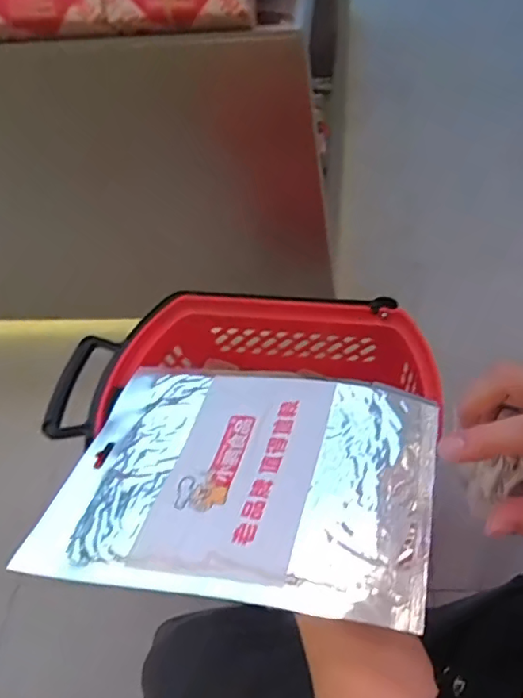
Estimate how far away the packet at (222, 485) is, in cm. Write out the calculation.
Edge pixels: (11, 556), (424, 619)
Real span ≈ 28.0 cm
Span in the image = √((424 − 11)² + (619 − 556)²) = 418 px
Focal length ≈ 540 px
Distance from the camera = focal length × real span / span in the image = 540 × 28.0 / 418 = 36.2 cm
